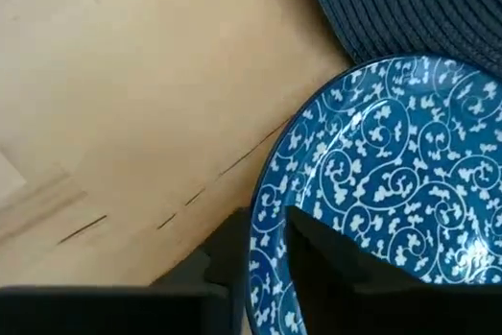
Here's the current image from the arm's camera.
Prompt: How far is the dish at pixel (x=404, y=159) from me, looking through this camera? Answer in millimeters. Answer in a sentence.
Response: That's 181 mm.

Prompt: Relative to the gripper, how far over to the left or right is the dish at pixel (x=404, y=159)? Answer in millimeters. Tell me briefly.
Response: Roughly 87 mm right.

